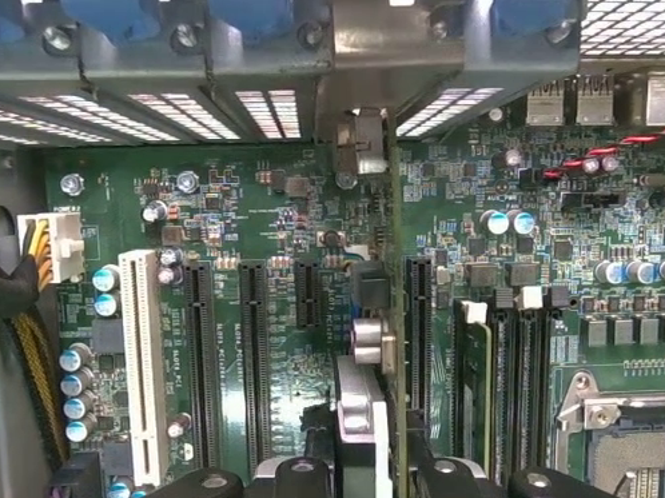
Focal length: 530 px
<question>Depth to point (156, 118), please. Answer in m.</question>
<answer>0.130m</answer>
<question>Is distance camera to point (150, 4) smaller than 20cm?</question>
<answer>yes</answer>
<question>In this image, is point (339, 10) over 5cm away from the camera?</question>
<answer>yes</answer>
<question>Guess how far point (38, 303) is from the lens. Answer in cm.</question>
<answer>18.3cm</answer>
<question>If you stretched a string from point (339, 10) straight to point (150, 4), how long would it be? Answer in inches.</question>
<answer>1.1in</answer>
